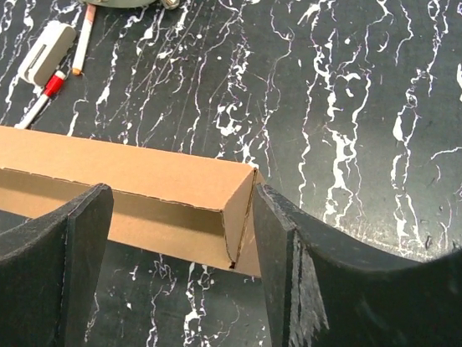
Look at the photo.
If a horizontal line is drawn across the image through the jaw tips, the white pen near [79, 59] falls above it.
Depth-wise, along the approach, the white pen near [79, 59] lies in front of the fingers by 0.366 meters.
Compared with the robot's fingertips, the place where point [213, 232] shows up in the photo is lower.
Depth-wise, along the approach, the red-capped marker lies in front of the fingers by 0.334 meters.
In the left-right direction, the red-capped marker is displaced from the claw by 0.201 meters to the left.
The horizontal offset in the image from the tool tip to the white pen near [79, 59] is 0.165 meters to the left.
